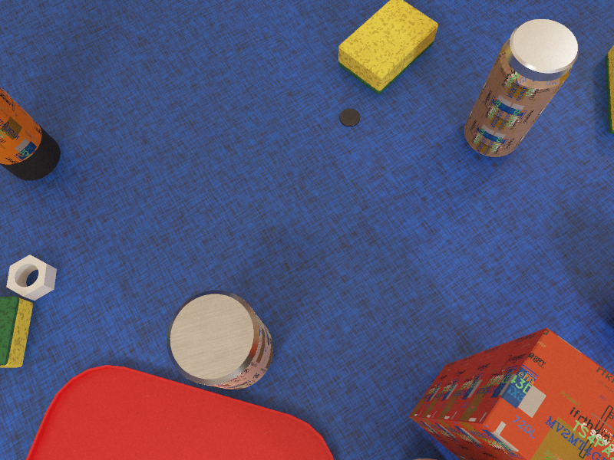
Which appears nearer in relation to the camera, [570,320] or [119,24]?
[570,320]

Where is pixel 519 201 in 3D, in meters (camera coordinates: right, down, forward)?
(0.230, -0.031, 0.528)

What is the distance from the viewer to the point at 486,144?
0.52 meters

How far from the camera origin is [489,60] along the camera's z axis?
1.944ft

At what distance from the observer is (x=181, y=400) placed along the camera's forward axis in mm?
469

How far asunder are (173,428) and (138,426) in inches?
1.31

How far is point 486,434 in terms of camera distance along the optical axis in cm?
25.4

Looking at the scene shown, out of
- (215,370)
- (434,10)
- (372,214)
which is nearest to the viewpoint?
(215,370)

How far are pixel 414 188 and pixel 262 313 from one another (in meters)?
0.21

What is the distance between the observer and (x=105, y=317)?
50.3 centimetres

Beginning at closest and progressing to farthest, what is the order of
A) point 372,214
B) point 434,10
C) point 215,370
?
point 215,370 < point 372,214 < point 434,10

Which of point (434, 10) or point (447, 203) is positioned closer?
point (447, 203)

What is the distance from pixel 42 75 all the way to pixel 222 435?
487 mm

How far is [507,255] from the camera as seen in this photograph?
508 millimetres

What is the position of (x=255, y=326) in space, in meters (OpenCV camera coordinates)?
(-0.041, 0.077, 0.385)

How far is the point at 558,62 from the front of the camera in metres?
0.41

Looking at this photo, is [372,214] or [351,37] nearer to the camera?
[372,214]

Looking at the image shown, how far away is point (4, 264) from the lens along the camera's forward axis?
1.731ft

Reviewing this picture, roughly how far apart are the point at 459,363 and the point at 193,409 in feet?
0.82

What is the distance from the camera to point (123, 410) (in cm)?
46.8

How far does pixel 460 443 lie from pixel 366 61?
1.330 feet

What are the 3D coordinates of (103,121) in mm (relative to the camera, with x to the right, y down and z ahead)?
(-244, -130, 585)

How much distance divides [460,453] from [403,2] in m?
0.49
